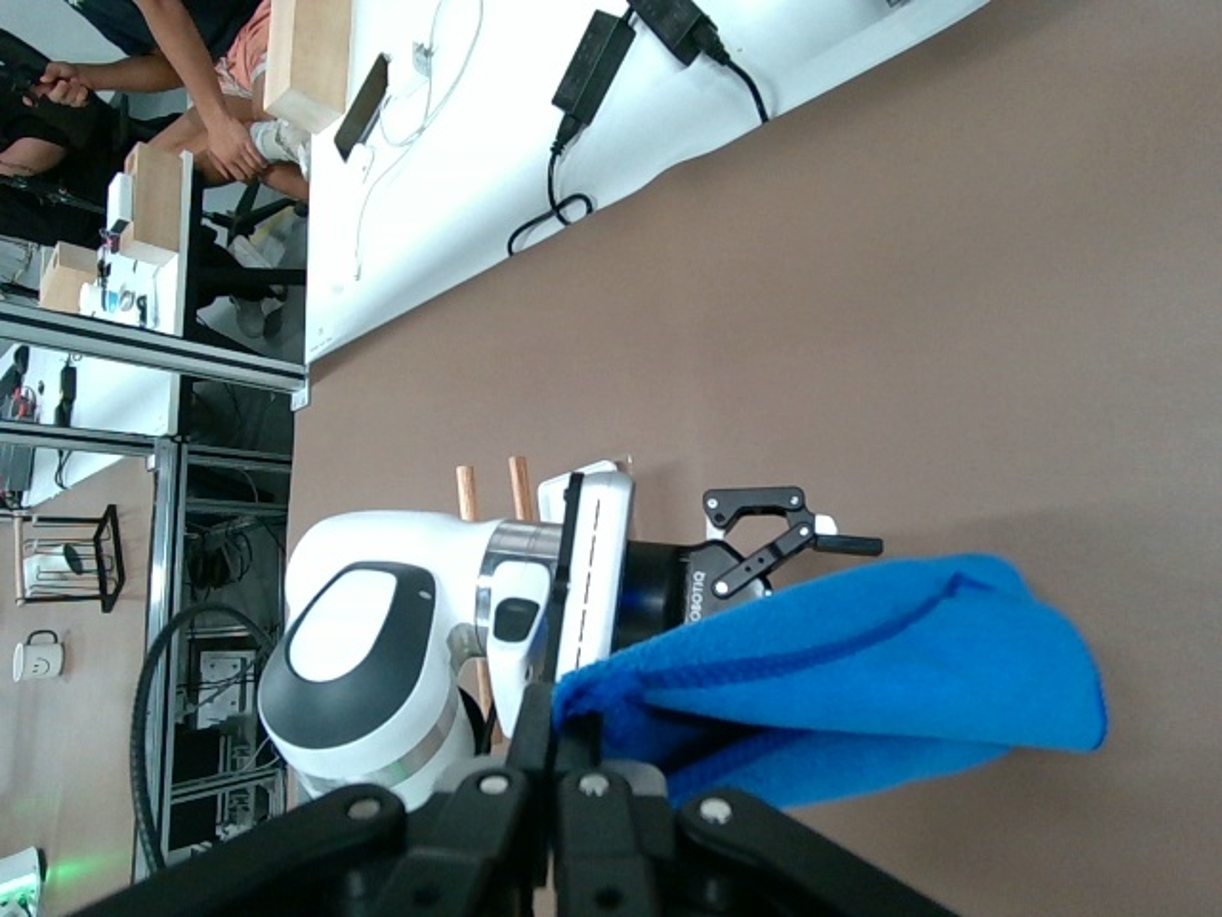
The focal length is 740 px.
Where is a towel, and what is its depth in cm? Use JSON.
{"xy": [860, 669], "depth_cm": 17.8}
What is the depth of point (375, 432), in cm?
104.0
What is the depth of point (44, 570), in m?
1.80
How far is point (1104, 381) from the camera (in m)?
0.47
